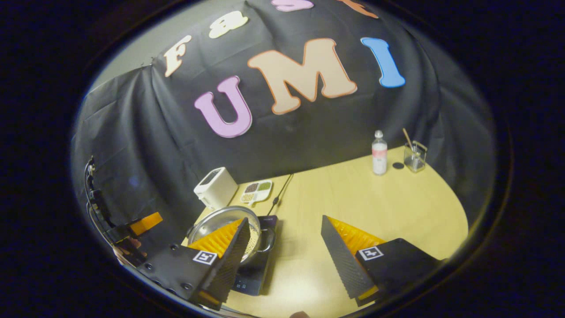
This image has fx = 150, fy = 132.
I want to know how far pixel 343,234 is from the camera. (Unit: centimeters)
9.9
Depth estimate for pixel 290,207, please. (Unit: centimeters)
51.6
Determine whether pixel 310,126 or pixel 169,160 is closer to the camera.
pixel 310,126
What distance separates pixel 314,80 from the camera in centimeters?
45.1
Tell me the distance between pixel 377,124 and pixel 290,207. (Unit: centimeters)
55.3
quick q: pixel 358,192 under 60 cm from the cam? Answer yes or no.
Yes
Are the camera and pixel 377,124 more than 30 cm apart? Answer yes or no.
Yes
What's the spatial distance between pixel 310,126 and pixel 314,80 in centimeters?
22.1
